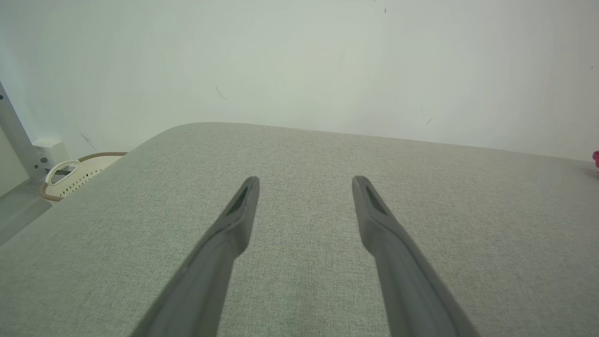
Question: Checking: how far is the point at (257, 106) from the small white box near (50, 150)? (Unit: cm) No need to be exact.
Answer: My estimate is 67 cm.

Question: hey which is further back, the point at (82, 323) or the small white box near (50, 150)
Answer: Probably the small white box near (50, 150).

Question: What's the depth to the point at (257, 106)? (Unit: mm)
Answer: The point at (257, 106) sits about 632 mm away.

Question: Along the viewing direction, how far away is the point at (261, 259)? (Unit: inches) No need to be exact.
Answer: 8 in.

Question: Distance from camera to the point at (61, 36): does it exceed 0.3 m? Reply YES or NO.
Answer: YES

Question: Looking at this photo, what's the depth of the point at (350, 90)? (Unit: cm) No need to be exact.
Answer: 60 cm, roughly.

